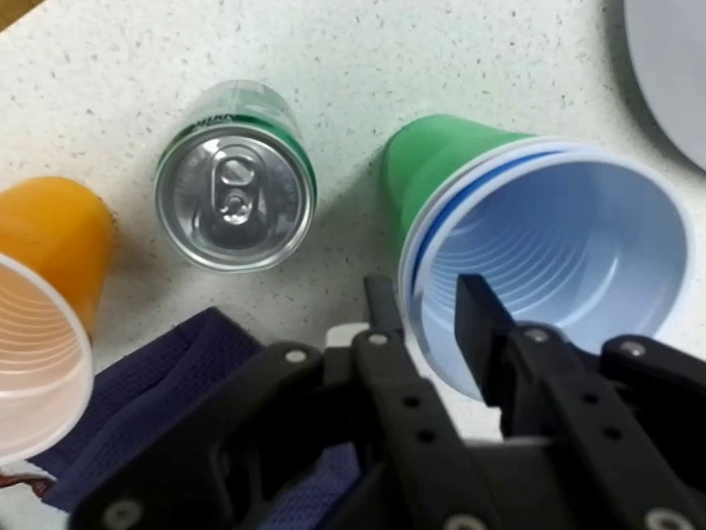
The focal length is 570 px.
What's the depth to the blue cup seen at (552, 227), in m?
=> 0.240
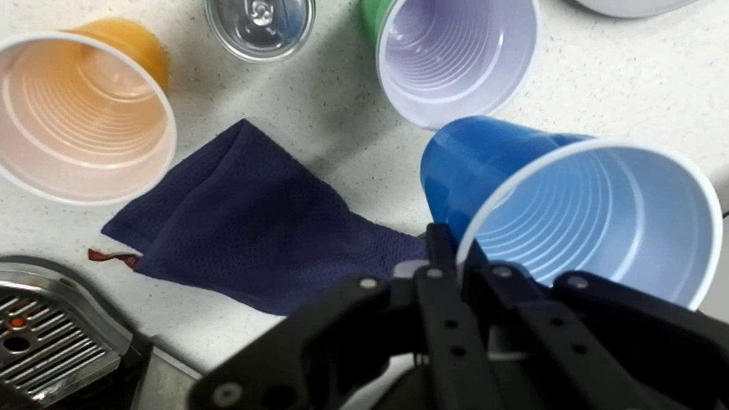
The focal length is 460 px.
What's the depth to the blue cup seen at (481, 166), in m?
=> 0.163
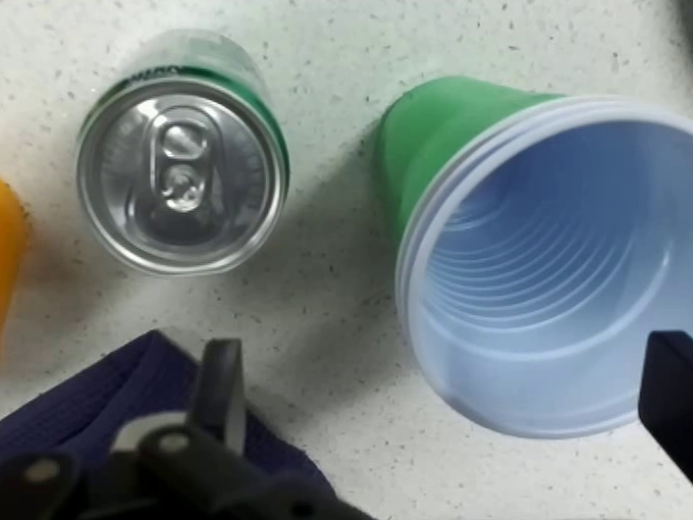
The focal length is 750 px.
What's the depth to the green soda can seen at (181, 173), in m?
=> 0.190
